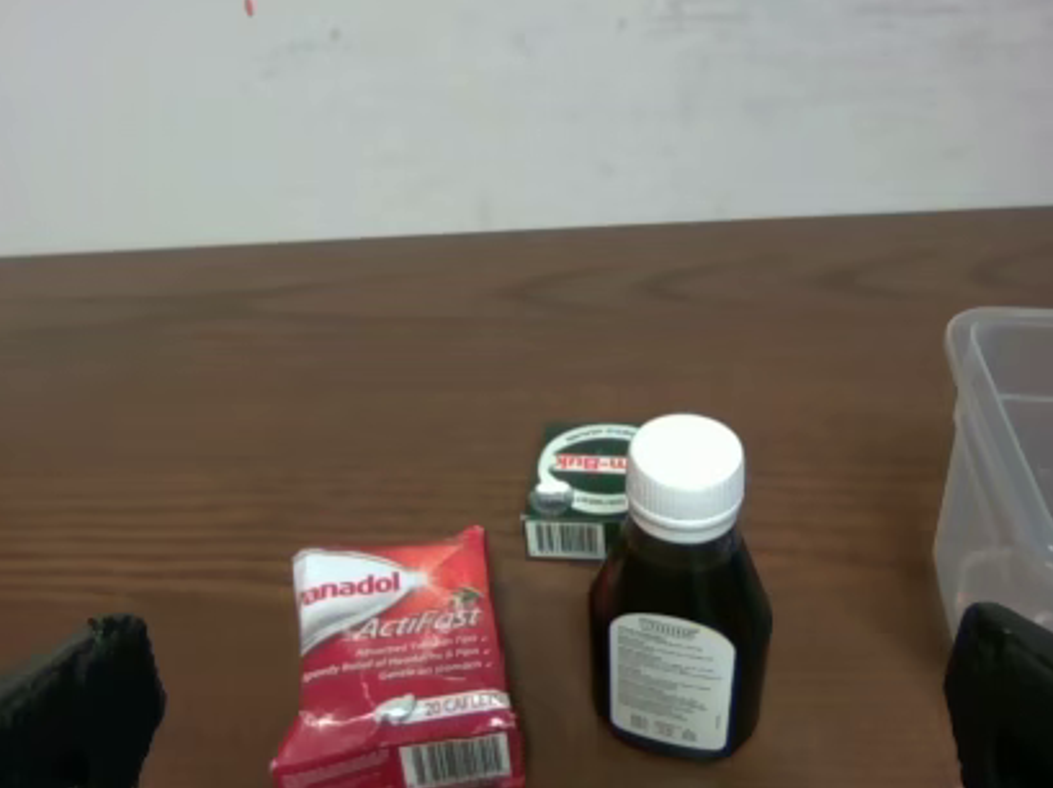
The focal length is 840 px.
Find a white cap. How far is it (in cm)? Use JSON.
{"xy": [683, 449], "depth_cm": 21.4}
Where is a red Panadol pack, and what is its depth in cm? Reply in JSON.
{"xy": [402, 737], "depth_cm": 23.7}
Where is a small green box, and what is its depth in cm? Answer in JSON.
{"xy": [572, 513], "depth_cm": 32.5}
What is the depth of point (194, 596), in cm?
33.0
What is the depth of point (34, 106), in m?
0.581
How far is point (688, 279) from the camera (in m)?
0.537
